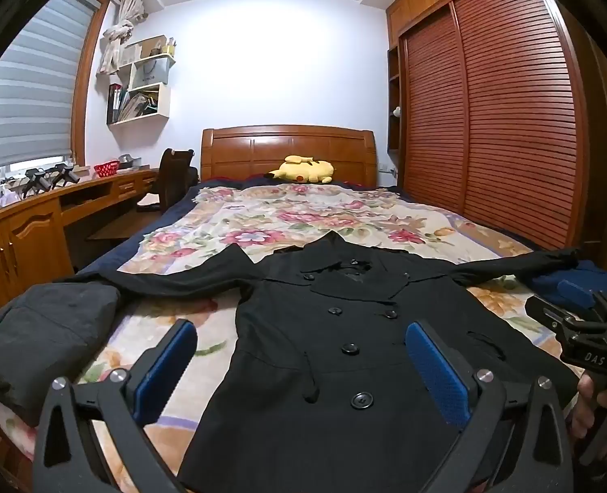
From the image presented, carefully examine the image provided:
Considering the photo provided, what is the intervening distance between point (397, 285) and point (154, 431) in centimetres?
49.4

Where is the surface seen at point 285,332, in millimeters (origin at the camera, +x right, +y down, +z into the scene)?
(-26, 129, 358)

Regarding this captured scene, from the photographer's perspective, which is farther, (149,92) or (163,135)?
(163,135)

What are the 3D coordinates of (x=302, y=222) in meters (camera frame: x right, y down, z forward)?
(-0.006, -0.096, 1.010)

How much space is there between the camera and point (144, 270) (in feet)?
1.798

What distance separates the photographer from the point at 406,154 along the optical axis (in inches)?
66.89

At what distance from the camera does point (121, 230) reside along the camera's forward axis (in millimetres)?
1126

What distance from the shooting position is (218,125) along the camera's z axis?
184.3cm

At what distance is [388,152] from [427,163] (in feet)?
2.436

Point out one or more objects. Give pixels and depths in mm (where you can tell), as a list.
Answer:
- grey folded garment (45,345)
- black double-breasted coat (345,345): 326 mm

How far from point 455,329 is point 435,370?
33.4 centimetres

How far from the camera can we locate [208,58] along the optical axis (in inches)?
63.37

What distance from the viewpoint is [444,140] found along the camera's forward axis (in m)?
1.222

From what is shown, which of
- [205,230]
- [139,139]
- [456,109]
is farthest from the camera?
[139,139]

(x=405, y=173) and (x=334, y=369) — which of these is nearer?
(x=334, y=369)

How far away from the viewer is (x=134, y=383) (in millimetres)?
59

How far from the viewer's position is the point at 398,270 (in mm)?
552

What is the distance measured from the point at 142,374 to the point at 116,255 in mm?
763
